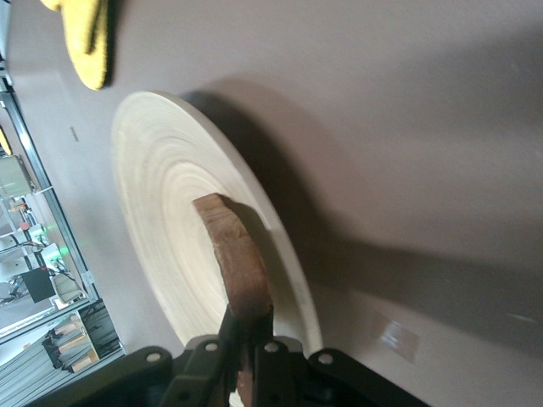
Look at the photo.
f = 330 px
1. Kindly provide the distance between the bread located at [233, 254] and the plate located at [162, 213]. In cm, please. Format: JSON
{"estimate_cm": 22.6}
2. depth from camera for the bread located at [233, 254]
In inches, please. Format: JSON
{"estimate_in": 6.1}
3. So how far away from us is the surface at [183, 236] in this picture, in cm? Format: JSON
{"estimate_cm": 34.5}
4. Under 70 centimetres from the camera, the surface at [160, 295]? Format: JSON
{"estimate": true}
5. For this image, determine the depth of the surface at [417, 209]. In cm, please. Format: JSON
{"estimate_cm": 15.4}
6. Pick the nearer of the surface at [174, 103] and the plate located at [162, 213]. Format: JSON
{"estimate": "surface at [174, 103]"}
